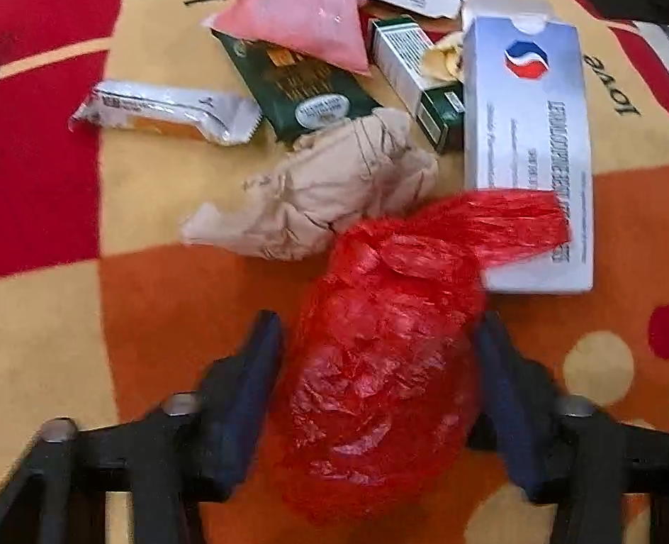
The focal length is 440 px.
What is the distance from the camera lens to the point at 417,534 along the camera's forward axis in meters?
0.122

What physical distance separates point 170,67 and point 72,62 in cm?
6.1

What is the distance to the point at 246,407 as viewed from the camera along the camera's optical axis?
0.298ft

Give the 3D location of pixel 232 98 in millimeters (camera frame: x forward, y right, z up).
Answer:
(171, -45, 72)

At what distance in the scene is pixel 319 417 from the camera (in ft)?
0.356

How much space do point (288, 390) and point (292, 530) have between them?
0.166 feet

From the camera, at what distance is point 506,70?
0.468 ft

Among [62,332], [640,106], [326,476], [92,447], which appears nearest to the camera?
[92,447]

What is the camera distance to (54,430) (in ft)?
0.237

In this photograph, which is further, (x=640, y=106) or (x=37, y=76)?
(x=640, y=106)

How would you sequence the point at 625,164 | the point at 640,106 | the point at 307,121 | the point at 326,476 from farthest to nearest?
the point at 640,106 > the point at 625,164 > the point at 307,121 > the point at 326,476

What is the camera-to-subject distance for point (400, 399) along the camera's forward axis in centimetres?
10.8

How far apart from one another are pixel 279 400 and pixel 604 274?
0.480ft

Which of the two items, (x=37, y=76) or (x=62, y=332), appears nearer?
(x=62, y=332)

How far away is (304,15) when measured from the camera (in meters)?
0.162

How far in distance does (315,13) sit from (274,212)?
9.9cm

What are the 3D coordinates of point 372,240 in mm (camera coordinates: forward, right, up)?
(124, 11, 9)

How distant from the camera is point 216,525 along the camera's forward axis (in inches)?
4.61

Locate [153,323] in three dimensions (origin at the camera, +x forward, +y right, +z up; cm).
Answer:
(14.1, -6.2, -1.9)

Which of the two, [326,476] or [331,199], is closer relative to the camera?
[326,476]

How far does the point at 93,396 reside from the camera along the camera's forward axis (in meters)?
0.128

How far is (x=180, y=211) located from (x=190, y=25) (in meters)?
0.119

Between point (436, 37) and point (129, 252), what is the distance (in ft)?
0.635
